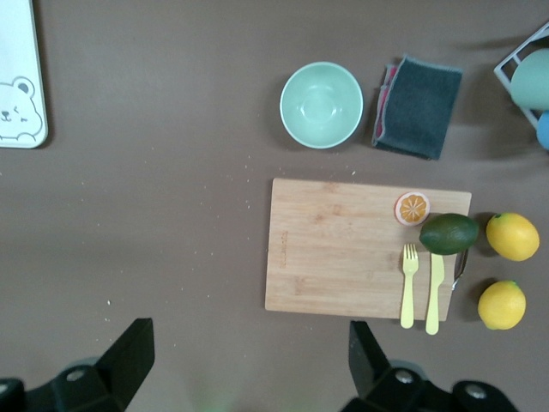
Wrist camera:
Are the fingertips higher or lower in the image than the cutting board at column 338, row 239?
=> lower
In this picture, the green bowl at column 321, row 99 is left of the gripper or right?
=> right
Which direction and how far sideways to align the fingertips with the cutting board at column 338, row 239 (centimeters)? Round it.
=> 12 centimeters right
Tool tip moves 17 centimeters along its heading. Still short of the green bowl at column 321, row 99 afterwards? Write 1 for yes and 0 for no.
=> 1
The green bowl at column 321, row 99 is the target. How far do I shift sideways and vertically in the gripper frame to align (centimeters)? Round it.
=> 8 centimeters right / 19 centimeters up
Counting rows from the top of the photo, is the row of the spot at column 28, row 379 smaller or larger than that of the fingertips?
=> larger
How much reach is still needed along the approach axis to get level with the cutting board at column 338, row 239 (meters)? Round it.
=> 0.40 meters
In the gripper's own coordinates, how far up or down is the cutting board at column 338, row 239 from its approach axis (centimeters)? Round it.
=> 4 centimeters down
